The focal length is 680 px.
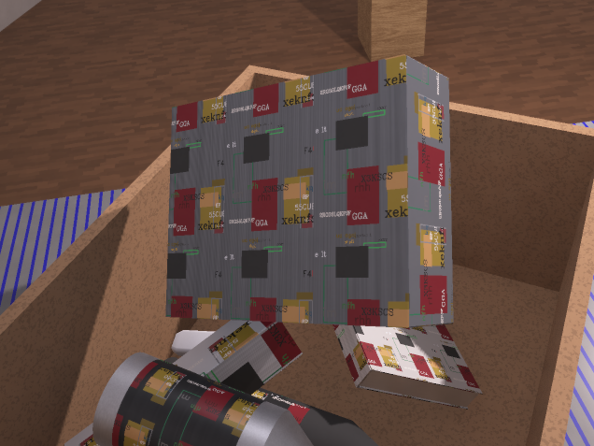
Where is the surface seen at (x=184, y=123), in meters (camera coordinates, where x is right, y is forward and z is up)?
(-0.091, 0.552, 0.080)

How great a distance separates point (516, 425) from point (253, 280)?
0.335 m

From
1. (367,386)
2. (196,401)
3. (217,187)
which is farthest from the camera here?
(367,386)

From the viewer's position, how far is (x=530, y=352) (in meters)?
0.721

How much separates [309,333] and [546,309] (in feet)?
0.885

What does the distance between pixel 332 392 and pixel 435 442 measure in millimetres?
115

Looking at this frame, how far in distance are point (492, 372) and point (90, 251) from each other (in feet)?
1.378

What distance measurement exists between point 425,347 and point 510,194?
0.192 metres

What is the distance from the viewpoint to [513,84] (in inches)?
110.04

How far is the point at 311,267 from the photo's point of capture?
0.459m

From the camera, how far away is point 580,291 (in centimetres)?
49.8

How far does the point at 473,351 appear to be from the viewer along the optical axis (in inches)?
28.66

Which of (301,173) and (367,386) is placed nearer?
(301,173)

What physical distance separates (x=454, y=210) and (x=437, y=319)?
352 mm

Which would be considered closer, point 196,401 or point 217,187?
point 196,401

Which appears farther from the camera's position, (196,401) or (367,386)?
(367,386)

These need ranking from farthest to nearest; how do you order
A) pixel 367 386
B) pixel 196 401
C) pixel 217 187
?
pixel 367 386 → pixel 217 187 → pixel 196 401

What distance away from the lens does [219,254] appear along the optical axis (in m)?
0.515

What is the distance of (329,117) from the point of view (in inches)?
18.09

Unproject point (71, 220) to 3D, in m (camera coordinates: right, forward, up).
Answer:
(-0.306, 0.936, 0.004)

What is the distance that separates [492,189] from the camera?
2.391 feet

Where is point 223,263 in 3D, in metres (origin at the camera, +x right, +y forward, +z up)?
(-0.055, 0.511, -0.030)

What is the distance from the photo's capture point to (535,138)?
667 mm
